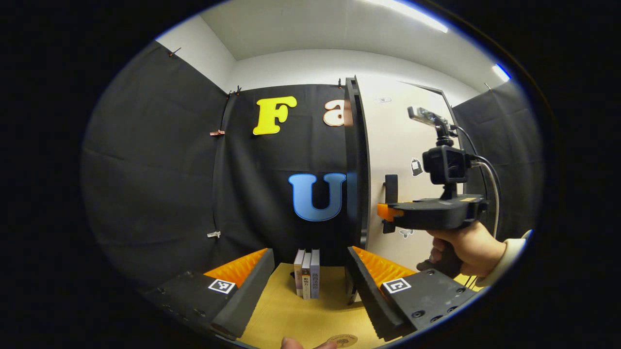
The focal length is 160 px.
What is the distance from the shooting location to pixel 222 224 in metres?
0.85

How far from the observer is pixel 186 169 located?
0.63 m

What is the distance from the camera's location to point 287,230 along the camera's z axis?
861 mm

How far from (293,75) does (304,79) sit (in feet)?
0.32

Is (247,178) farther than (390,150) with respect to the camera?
Yes

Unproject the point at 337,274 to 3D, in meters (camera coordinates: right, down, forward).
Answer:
(0.159, 0.633, 0.713)

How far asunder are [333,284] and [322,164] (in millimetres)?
756

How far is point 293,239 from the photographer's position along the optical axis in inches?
33.77

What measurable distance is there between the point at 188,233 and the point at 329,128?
3.489ft

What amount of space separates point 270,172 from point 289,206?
248 mm

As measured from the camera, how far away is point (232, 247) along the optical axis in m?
0.85

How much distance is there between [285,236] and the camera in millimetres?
860

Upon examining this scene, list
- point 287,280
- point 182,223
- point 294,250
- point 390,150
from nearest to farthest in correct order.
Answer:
point 390,150, point 182,223, point 287,280, point 294,250

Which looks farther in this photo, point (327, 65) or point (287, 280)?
point (327, 65)

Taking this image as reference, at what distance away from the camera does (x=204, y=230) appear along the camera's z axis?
0.71 metres

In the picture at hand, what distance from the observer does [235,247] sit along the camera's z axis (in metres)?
0.86

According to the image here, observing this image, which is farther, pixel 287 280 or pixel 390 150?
pixel 287 280

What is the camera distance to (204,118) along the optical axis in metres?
0.73

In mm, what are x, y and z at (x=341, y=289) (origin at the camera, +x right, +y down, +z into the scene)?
(156, 631, 562)

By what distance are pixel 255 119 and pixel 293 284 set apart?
3.716ft

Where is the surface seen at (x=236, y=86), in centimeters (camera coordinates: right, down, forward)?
(-60.7, -84.3, 97.2)

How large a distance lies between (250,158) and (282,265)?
0.79m

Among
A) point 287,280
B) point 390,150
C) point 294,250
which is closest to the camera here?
point 390,150
